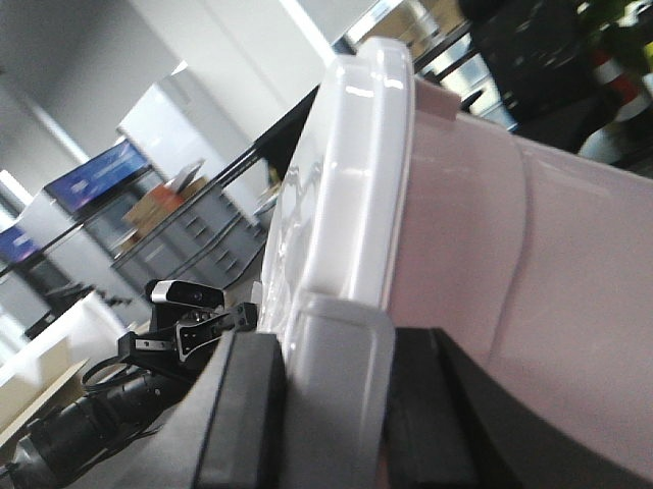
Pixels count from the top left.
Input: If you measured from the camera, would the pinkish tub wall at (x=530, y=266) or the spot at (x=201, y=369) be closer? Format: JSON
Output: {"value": "pinkish tub wall at (x=530, y=266)"}
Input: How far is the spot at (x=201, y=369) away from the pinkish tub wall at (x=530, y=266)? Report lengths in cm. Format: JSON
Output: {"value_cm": 37.3}
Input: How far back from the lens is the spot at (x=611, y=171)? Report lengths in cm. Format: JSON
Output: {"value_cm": 17.4}
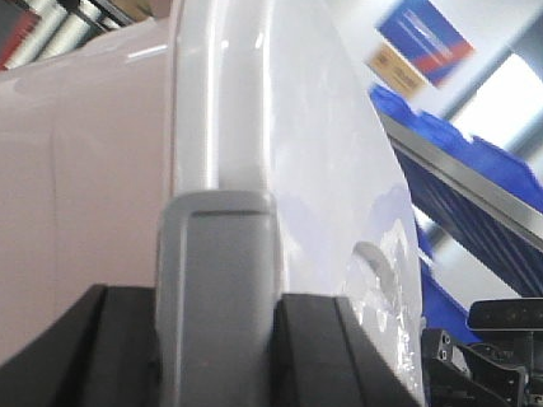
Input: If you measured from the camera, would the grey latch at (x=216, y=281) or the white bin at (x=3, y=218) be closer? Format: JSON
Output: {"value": "grey latch"}
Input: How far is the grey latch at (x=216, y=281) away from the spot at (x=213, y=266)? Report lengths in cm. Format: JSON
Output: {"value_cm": 0.3}
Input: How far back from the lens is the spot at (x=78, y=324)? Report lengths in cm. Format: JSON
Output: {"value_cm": 9.6}
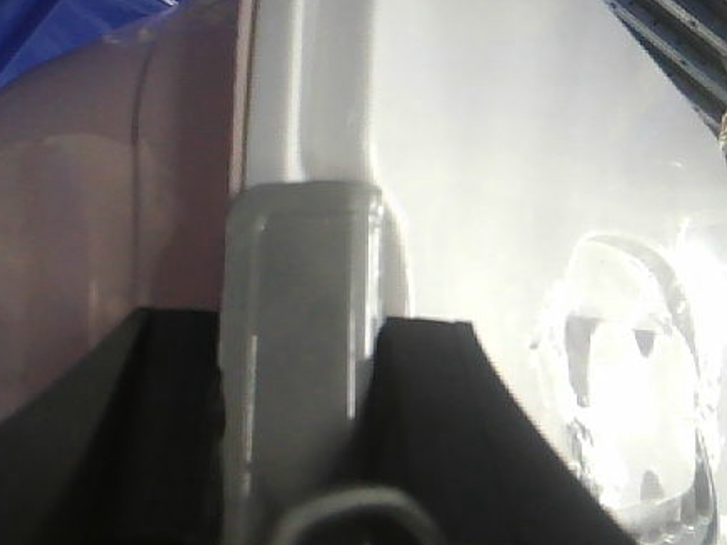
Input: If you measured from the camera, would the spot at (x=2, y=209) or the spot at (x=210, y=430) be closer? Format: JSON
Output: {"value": "spot at (x=210, y=430)"}
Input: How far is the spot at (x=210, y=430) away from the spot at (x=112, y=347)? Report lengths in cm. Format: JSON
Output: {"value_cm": 1.8}
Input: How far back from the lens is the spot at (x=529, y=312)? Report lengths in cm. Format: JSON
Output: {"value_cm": 16.9}
